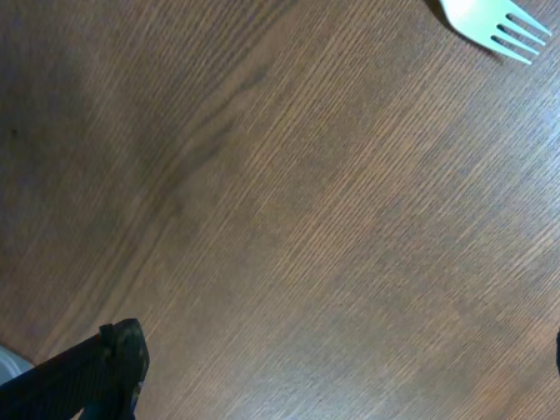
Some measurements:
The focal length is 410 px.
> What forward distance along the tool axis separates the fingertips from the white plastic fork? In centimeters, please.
Roughly 15.4 centimeters
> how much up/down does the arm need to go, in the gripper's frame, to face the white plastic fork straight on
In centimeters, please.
Up 7.1 centimeters
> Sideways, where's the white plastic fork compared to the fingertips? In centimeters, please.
Right 6.9 centimeters
